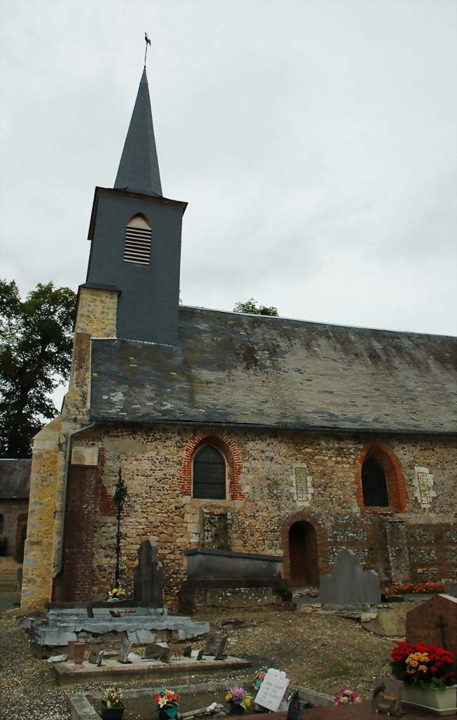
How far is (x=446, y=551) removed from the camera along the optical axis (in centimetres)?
1598

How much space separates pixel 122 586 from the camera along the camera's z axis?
1333cm

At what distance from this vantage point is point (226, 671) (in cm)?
745

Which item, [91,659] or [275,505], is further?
[275,505]

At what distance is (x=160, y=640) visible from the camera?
9.59 m

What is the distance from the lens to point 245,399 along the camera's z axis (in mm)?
16328

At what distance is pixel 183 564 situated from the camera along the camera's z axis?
13.9 metres

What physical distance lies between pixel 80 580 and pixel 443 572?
373 inches

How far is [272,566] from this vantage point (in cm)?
1270

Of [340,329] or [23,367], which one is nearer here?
[340,329]

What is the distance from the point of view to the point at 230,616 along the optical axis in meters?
11.3

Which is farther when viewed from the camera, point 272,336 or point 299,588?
point 272,336

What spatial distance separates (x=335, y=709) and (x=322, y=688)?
1.80 meters

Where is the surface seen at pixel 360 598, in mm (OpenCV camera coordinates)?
(2672, 4831, 11867)

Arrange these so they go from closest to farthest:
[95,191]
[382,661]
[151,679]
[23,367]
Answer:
[151,679]
[382,661]
[95,191]
[23,367]

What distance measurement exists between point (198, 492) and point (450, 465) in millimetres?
7495

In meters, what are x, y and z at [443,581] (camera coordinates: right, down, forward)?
(5.73, 5.89, 15.58)

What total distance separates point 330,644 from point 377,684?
3670 millimetres

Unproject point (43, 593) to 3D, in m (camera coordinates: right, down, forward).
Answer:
(-4.63, 5.86, 14.70)

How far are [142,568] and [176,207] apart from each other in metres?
12.2

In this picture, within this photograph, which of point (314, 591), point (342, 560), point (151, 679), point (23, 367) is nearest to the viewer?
point (151, 679)

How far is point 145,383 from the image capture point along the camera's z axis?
52.0 feet

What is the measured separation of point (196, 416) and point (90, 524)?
3.64 meters
